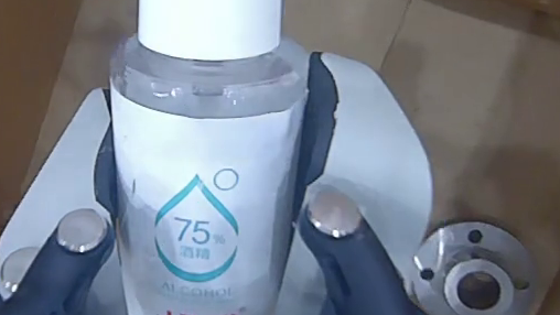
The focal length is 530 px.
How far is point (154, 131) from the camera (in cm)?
9.8
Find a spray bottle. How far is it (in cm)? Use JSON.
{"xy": [205, 87], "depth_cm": 9.5}
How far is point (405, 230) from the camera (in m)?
0.092
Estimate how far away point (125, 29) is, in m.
0.312
